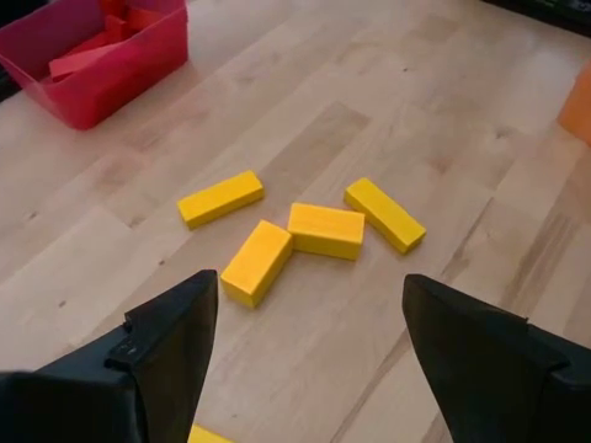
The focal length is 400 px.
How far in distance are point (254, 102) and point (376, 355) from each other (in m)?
0.292

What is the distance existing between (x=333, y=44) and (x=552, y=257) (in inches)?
13.36

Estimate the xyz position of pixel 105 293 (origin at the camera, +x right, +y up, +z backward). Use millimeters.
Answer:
(-156, -59, -316)

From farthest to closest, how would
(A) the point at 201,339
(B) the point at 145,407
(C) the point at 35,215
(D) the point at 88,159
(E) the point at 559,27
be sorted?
(E) the point at 559,27, (D) the point at 88,159, (C) the point at 35,215, (A) the point at 201,339, (B) the point at 145,407

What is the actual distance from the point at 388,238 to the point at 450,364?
0.866 ft

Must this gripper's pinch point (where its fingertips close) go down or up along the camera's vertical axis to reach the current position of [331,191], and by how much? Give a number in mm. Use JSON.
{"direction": "up", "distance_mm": 48}

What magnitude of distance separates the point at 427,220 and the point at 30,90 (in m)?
0.425

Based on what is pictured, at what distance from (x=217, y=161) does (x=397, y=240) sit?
0.614 feet

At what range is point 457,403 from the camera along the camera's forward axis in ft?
0.270

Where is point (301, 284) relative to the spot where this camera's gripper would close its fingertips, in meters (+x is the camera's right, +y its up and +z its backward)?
(0.000, -0.031, -0.214)

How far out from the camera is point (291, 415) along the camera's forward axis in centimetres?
27.2

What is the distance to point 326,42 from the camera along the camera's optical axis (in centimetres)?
50.2

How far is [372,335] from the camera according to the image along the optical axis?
303mm

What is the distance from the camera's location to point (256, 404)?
27.5 centimetres

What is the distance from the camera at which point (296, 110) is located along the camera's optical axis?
0.435 m

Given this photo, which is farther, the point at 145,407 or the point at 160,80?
the point at 160,80

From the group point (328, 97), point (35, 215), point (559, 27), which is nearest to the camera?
point (35, 215)

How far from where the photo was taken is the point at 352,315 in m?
0.311

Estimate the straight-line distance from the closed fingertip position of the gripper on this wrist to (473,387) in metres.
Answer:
0.046

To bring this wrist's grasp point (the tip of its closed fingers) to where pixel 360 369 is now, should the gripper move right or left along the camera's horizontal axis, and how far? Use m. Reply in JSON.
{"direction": "right", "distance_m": 0.042}

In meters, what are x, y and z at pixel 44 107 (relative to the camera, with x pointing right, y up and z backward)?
(-0.273, 0.124, -0.418)

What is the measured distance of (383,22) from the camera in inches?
20.74

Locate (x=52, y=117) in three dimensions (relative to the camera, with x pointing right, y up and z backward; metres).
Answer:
(-0.269, 0.115, -0.424)

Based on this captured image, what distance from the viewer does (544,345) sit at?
0.067 metres

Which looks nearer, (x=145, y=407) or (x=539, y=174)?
(x=145, y=407)

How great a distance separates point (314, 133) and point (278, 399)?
0.259m

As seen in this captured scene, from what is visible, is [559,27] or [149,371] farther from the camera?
[559,27]
